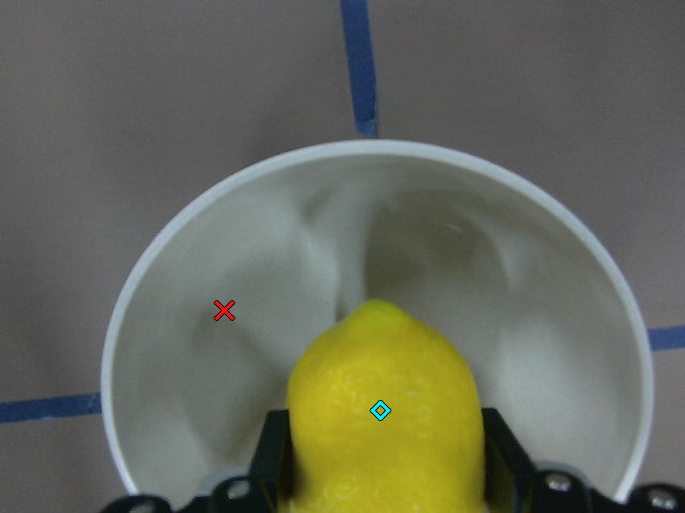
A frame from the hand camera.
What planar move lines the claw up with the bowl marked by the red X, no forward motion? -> Left: 0.056m and up: 0.035m.
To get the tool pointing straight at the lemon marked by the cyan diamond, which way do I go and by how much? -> Left: 0.002m and up: 0.020m.
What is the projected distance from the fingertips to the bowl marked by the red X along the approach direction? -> About 0.028m.
